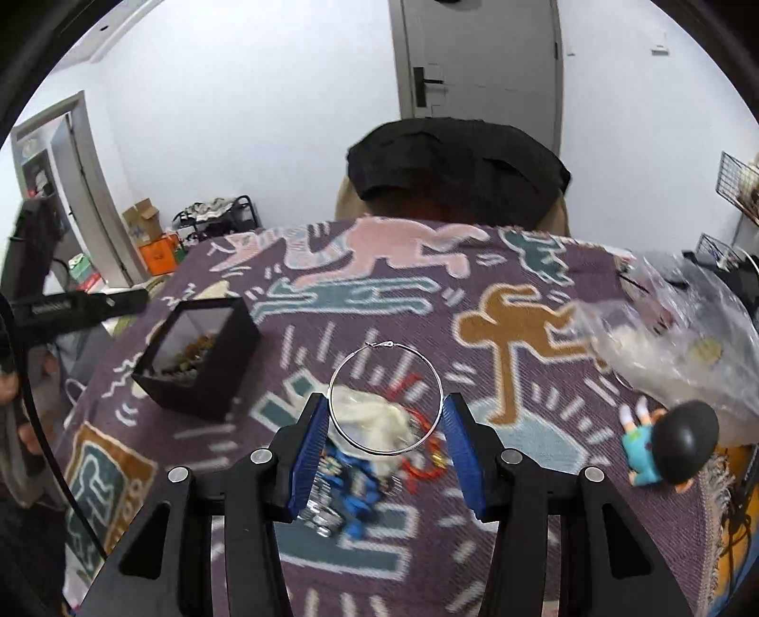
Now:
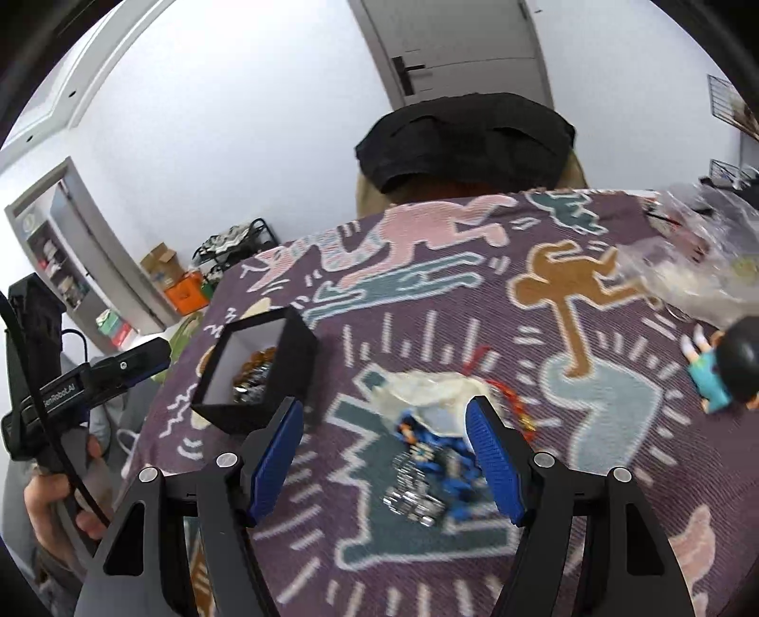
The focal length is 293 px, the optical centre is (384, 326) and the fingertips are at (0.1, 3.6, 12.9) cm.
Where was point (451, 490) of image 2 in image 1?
[350, 507]
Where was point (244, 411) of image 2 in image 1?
[177, 391]
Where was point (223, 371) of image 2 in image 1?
[168, 347]
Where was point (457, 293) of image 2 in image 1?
[402, 317]
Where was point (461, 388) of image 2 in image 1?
[380, 412]
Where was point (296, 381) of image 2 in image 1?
[229, 372]
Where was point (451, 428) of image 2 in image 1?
[361, 449]
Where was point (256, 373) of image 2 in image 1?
[196, 356]
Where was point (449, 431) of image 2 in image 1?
[358, 452]
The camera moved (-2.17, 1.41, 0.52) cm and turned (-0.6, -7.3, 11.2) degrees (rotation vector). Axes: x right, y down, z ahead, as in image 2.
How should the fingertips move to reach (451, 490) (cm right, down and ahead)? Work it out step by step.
Same point in image 1: (350, 507)
Lens distortion: too large to triangulate
Depth by eye ≈ 17.5 cm
Right of the camera ≈ 4.6 cm
Down from the camera ≈ 11.2 cm
Offset = (right, down, depth) - fingertips = (4.6, 11.2, 17.5) - (0.1, 3.6, 12.9) = (4.5, 7.6, 4.6) cm
Between the fingers? no
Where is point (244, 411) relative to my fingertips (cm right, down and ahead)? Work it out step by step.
Same point in image 1: (177, 391)
Lens distortion: too large to triangulate
Depth by eye ≈ 22.6 cm
Right of the camera ≈ -12.1 cm
Down from the camera ≈ 7.3 cm
Offset = (right, down, depth) - fingertips = (-12.1, 7.3, 22.6) - (0.1, 3.6, 12.9) = (-12.2, 3.7, 9.7) cm
Between the fingers? no
